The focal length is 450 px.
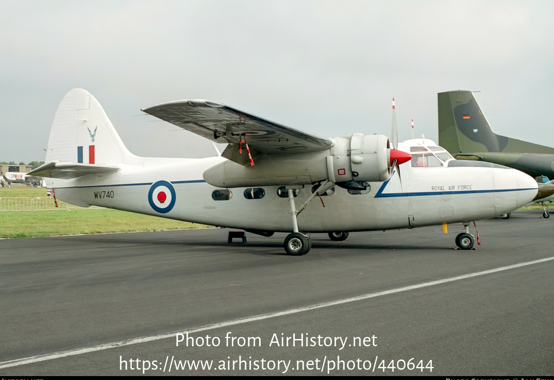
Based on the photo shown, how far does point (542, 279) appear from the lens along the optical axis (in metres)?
7.56

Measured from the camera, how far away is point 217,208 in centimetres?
1420

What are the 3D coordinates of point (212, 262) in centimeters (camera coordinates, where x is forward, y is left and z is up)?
(1032, 148, -166)

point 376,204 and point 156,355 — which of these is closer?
point 156,355

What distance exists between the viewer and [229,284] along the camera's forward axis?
296 inches

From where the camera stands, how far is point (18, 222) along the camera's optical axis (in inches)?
946

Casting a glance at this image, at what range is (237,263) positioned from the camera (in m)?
10.1

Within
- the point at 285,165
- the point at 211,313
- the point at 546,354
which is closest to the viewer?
the point at 546,354

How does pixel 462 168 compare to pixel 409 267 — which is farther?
pixel 462 168

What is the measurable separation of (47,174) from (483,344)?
14328 mm

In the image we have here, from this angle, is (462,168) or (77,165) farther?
(77,165)

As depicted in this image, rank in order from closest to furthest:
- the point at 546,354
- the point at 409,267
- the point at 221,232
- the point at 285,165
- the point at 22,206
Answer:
1. the point at 546,354
2. the point at 409,267
3. the point at 285,165
4. the point at 221,232
5. the point at 22,206

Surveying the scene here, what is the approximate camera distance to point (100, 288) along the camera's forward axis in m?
7.38

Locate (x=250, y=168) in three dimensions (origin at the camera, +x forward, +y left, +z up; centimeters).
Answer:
(1207, 71, 58)

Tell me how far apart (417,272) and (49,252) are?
32.7ft

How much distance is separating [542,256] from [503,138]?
22.2 meters

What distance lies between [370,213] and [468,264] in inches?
147

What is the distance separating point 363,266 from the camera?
9.35m

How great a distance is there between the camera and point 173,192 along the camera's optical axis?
48.0 feet

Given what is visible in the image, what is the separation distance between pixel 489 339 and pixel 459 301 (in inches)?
63.7

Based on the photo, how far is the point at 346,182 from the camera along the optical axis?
11.7 m

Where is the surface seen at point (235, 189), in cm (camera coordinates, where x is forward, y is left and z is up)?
(1405, 130, 2)

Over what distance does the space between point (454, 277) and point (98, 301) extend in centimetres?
578
